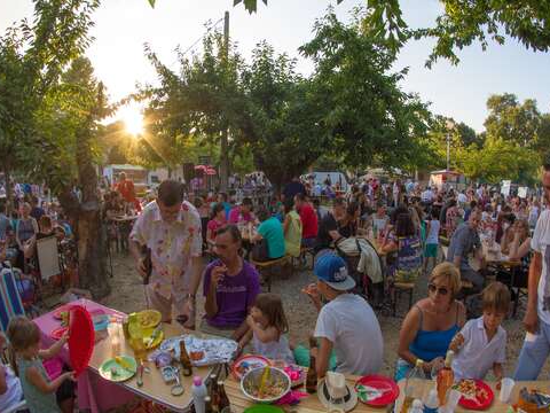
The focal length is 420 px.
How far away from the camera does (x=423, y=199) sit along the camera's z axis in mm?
19456

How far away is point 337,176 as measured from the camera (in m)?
37.8

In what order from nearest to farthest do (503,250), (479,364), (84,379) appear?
(479,364) → (84,379) → (503,250)

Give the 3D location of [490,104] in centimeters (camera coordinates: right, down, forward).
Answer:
(2710, -1272, 5142)

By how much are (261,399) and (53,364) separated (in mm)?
2205

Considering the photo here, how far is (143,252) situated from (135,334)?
128 centimetres

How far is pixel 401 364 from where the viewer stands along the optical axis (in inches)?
134

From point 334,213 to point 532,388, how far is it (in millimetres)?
6199

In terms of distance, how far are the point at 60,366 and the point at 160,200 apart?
1712 millimetres

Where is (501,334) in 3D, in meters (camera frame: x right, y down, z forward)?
(1.77, 1.00, 3.21)

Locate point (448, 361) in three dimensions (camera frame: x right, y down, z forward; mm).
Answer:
(1043, 932, 2477)

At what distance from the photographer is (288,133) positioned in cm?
1286

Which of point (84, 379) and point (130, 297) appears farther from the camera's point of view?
point (130, 297)

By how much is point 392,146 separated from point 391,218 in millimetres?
3231

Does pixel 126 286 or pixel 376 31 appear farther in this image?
pixel 126 286

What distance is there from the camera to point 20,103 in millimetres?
6706

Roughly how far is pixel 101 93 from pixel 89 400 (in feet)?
16.9

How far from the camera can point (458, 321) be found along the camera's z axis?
3.34 meters

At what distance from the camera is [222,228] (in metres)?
4.16

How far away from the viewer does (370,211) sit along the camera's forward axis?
1395cm

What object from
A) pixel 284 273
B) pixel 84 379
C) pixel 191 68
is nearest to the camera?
pixel 84 379

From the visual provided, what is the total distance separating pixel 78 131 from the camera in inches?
268

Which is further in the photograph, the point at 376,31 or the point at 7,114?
the point at 7,114
